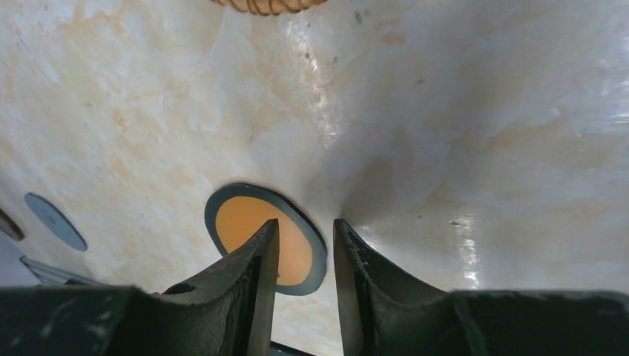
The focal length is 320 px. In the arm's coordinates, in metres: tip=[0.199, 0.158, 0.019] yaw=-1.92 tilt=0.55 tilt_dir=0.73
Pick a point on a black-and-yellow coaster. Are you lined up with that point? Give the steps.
Black-and-yellow coaster: at (243, 204)
Going straight down, the gripper lands at: (314, 213)
Error right in the picture: about -0.042 m
Error up in the picture: about -0.010 m, ignoring height (the point only appears above the landing spot because of the viewpoint)
Picture right, in the arm's axes = (cos(yaw), sin(yaw)) = (cos(-1.92), sin(-1.92)) = (-0.342, -0.940)
Picture up, in the arm's axes = (-sin(yaw), cos(yaw)) = (0.940, -0.342)
Move = error right * picture right + error up * picture up = -0.042 * (-0.342, -0.940) + (-0.010) * (0.940, -0.342) = (0.005, 0.043) m
Goal = tip + move = (0.199, 0.158) + (0.005, 0.043) = (0.204, 0.201) m
Length of the move = sqrt(0.005^2 + 0.043^2) = 0.043 m
Lined up (within 0.02 m)? 0.043 >= 0.02, so no
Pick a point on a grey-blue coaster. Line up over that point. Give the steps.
Grey-blue coaster: at (47, 211)
Going straight down, the gripper lands at: (314, 213)
Error right in the picture: about -0.342 m
Error up in the picture: about -0.140 m
Picture right, in the arm's axes = (cos(yaw), sin(yaw)) = (cos(-1.92), sin(-1.92)) = (-0.342, -0.940)
Picture up, in the arm's axes = (-sin(yaw), cos(yaw)) = (0.940, -0.342)
Move = error right * picture right + error up * picture up = -0.342 * (-0.342, -0.940) + (-0.140) * (0.940, -0.342) = (-0.015, 0.369) m
Goal = tip + move = (0.199, 0.158) + (-0.015, 0.369) = (0.184, 0.527) m
Length of the move = sqrt((-0.015)^2 + 0.369^2) = 0.369 m
Lined up to begin with (within 0.02 m)? 0.369 >= 0.02, so no
